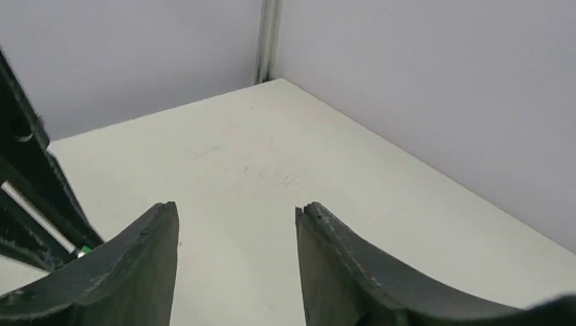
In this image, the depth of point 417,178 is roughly 73 cm.
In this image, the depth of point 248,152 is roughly 72 cm.
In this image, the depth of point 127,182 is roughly 62 cm.
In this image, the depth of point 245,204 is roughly 62 cm.
